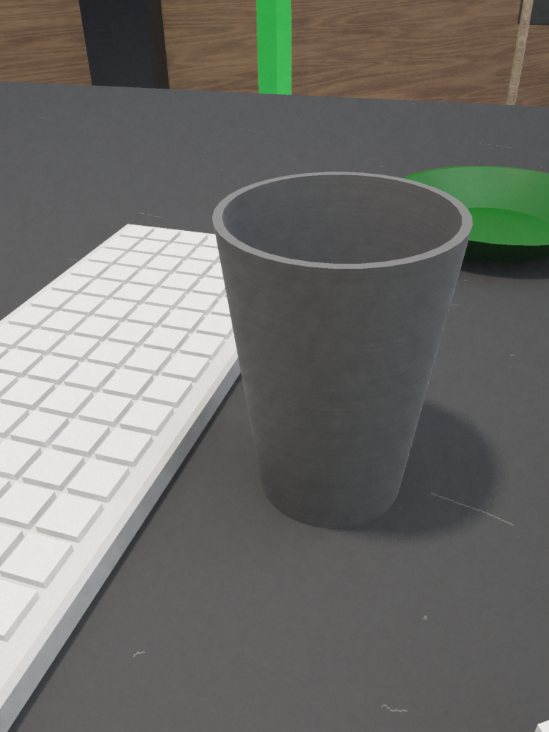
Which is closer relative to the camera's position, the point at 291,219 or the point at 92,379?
the point at 291,219

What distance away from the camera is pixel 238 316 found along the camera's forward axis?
0.205 metres

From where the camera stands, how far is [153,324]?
1.099 feet

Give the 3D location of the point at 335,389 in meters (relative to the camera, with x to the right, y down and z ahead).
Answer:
(0.018, 0.007, 0.199)

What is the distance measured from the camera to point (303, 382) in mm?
200

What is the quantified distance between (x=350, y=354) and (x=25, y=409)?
0.153 metres

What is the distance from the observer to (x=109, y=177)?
1.886 feet

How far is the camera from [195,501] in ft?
0.837

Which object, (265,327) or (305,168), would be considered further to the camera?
(305,168)

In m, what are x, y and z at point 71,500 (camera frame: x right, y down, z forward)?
(-0.071, 0.047, 0.233)

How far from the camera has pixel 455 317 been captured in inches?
14.46

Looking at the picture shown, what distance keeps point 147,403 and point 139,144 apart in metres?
0.450

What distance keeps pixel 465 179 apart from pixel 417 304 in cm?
35.3

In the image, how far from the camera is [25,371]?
302mm

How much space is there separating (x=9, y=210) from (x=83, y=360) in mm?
260

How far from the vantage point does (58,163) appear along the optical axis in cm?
61.1

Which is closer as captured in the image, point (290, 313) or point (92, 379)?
point (290, 313)
